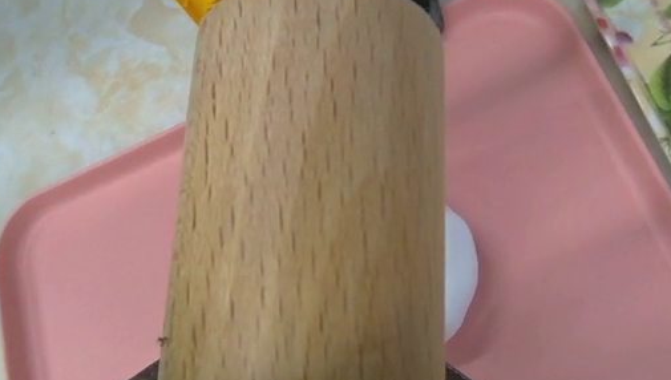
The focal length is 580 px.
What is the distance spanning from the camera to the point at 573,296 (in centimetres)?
22.9

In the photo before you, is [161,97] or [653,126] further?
[161,97]

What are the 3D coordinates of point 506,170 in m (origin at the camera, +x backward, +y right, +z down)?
(-0.252, 0.074, -0.008)

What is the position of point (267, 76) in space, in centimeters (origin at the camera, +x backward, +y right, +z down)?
(-6.9, -0.8, -1.3)

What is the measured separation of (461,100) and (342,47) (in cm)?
20.7

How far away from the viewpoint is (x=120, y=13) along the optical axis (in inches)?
13.52

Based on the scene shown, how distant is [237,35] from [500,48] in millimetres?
221

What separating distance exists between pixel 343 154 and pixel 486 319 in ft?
0.624

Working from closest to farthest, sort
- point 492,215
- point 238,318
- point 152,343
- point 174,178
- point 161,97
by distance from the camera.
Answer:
point 238,318 < point 492,215 < point 152,343 < point 174,178 < point 161,97

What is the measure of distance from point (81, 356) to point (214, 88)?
0.252m

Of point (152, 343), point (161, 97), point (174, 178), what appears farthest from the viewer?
point (161, 97)

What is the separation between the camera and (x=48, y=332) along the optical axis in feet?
0.941

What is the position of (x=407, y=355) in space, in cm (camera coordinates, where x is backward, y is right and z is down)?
(-6.0, 0.8, 1.8)

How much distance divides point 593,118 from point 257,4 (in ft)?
0.686

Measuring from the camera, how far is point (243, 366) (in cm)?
5.6

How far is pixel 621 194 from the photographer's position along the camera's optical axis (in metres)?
0.233

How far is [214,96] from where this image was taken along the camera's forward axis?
0.072 m

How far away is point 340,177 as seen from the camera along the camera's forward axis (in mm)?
63

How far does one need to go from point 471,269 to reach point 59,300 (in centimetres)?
21.0

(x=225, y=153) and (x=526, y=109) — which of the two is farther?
(x=526, y=109)

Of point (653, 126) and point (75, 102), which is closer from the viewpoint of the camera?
point (653, 126)

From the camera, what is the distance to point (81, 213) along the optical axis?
304 millimetres

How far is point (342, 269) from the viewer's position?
0.060 meters
